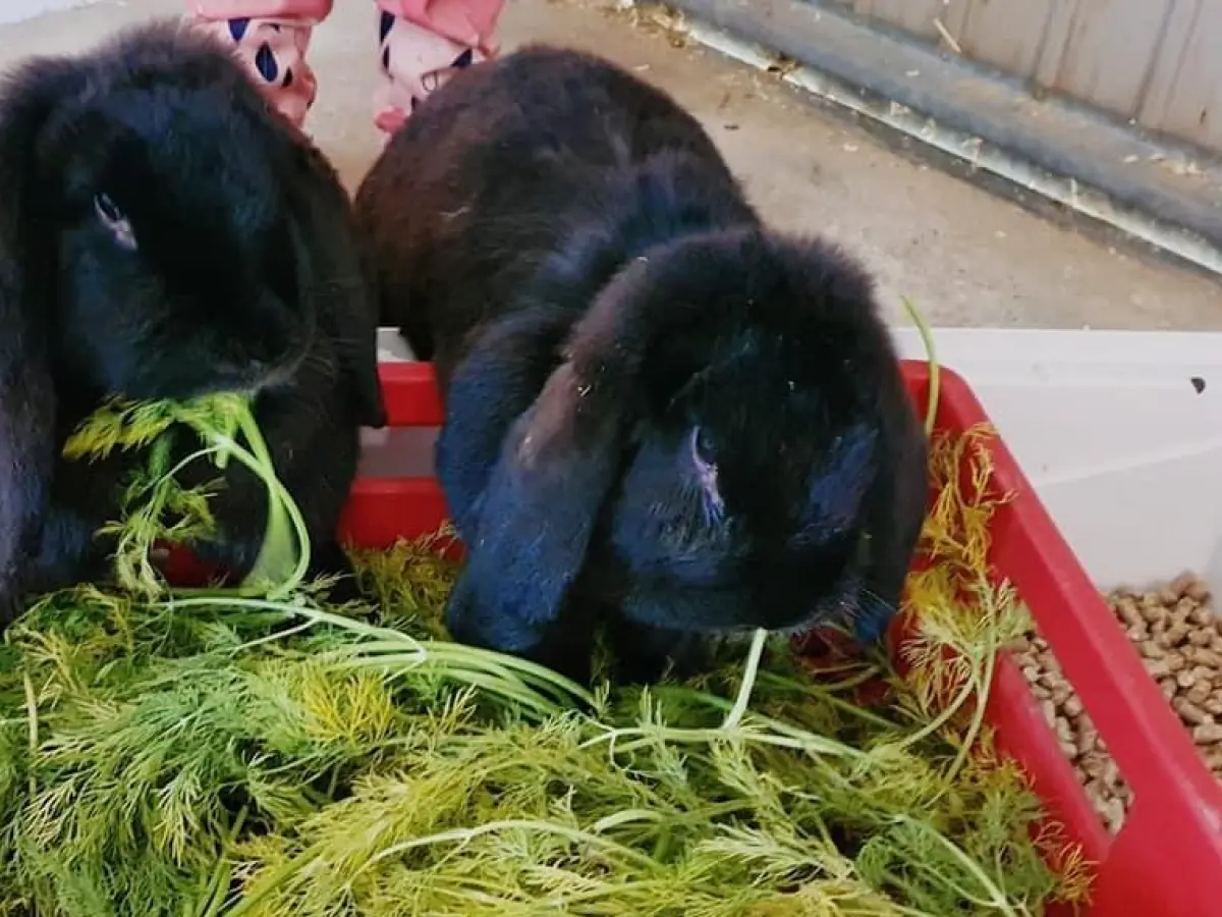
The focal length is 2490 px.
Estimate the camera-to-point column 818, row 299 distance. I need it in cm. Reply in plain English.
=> That's 87.6 cm.
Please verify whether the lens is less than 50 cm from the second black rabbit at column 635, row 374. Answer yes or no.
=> No
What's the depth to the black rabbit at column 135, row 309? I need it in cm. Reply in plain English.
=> Maybe 89.9 cm.
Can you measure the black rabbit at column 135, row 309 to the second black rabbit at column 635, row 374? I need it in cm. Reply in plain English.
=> I'd say 18.1 cm.
